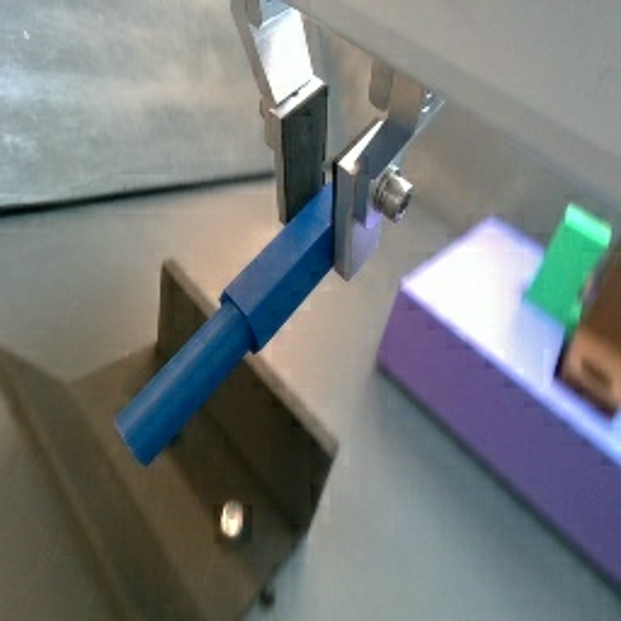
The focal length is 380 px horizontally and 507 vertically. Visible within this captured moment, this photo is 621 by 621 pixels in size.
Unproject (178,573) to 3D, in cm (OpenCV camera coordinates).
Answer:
(-4.9, 7.8, 14.7)

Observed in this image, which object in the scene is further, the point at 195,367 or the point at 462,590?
the point at 462,590

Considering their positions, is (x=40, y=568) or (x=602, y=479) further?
(x=602, y=479)

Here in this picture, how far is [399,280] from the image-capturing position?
38.6cm

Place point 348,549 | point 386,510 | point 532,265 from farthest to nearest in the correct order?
point 532,265 → point 386,510 → point 348,549

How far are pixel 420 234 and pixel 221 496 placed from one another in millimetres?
392

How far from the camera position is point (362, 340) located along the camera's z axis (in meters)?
0.299

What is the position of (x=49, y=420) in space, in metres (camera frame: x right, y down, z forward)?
(-0.100, 0.033, 0.147)

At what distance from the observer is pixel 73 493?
0.411 ft

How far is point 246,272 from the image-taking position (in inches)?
5.30

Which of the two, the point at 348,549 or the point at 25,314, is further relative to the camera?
the point at 25,314

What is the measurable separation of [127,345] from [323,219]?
14.6 cm

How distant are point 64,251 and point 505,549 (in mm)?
317

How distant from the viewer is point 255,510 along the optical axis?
0.571ft

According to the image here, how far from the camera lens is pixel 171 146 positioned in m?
0.369

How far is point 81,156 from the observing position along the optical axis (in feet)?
1.013

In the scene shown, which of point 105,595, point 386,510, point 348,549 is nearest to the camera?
point 105,595

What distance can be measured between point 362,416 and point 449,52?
0.197m

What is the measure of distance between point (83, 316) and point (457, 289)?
0.825ft

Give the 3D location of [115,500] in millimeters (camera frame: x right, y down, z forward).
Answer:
(-74, 56, 147)

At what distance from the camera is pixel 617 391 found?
219 mm

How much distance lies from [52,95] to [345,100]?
40.6 cm

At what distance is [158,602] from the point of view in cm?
12.3
